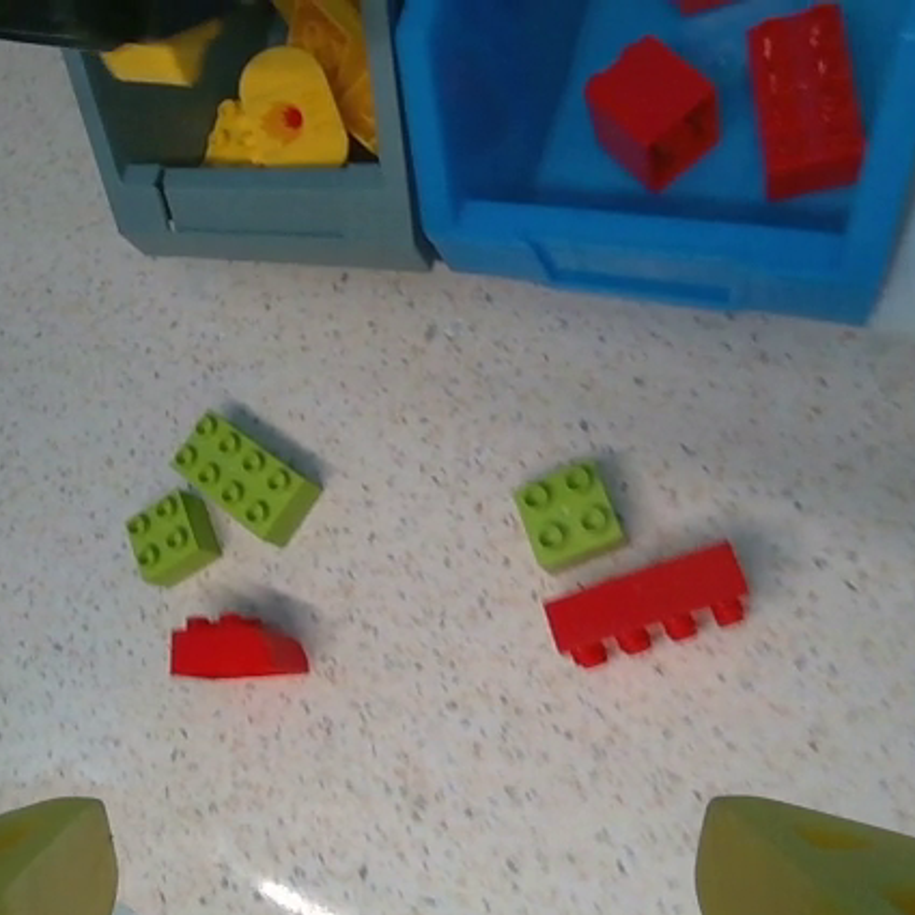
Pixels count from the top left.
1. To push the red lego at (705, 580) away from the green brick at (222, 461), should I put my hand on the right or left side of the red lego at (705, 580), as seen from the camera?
Left.
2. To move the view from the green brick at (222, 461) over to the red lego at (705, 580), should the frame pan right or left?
Right.
